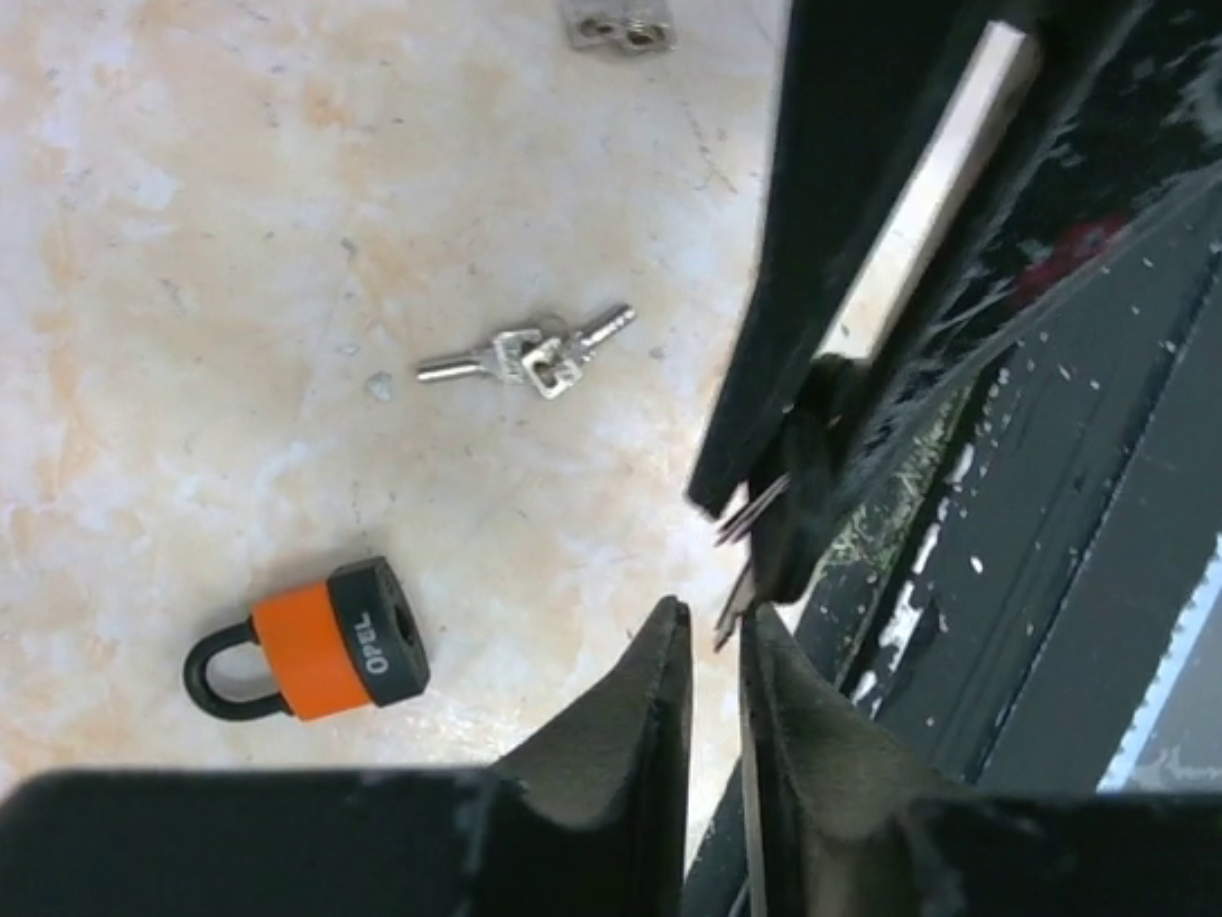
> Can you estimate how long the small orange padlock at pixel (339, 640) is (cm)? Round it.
7 centimeters.
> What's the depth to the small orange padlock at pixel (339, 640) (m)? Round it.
0.27 meters.
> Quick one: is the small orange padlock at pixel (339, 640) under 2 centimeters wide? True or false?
False.
